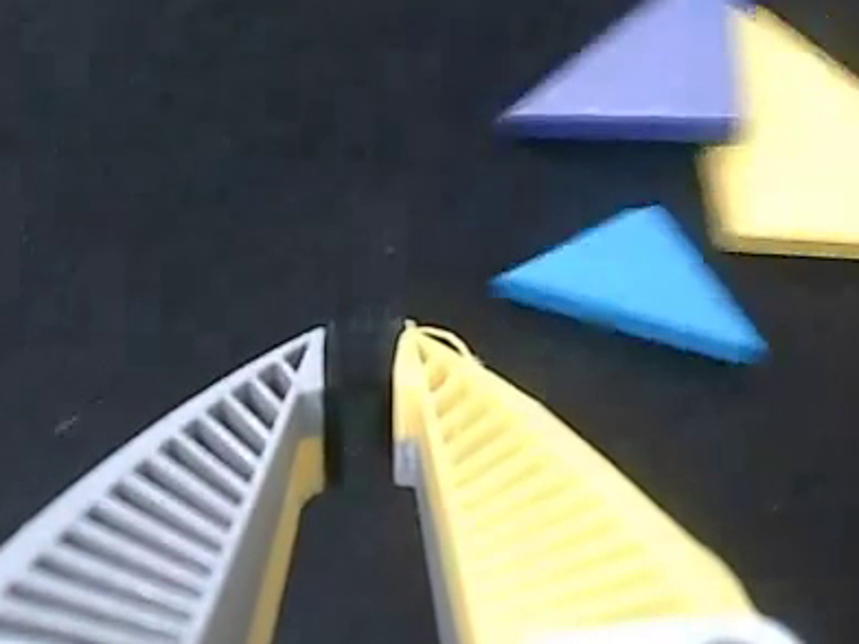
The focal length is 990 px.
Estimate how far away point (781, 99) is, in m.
0.211
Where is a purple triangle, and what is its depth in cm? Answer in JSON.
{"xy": [636, 62], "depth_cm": 20.8}
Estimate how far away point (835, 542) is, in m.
0.176
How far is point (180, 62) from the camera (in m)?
0.217
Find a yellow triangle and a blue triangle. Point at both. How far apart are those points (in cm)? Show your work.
Yellow triangle: at (844, 171), depth: about 20.3 cm
Blue triangle: at (636, 283), depth: about 18.8 cm
Offset in the image plane: about 5.1 cm
Depth offset = 20.3 - 18.8 = 1.5 cm
Distance = sqrt(offset in the image plane^2 + depth offset^2) = sqrt(5.1^2 + 1.5^2) = 5.3 cm
